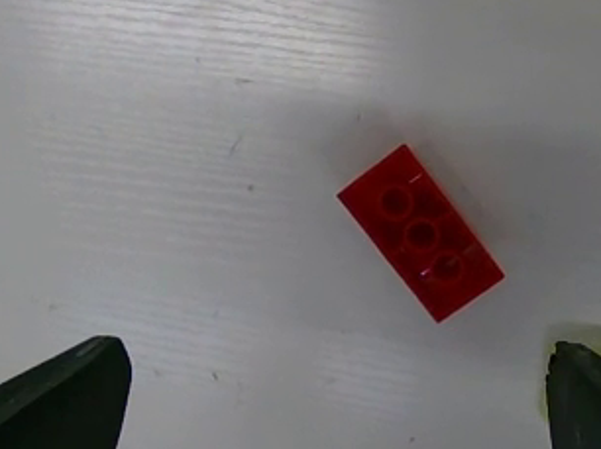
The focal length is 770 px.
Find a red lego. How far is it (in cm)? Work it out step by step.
Location: (397, 204)
Edge pixels: (370, 169), (471, 298)
Apparent size = √((471 - 370)² + (298 - 169)²) = 164 px
Actual size ≈ 6.2 cm
Depth = focal length · actual size / apparent size = 770 · 6.2 / 164 = 29.1 cm
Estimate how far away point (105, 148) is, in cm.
30.5
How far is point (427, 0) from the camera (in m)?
0.283
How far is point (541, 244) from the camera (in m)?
0.307
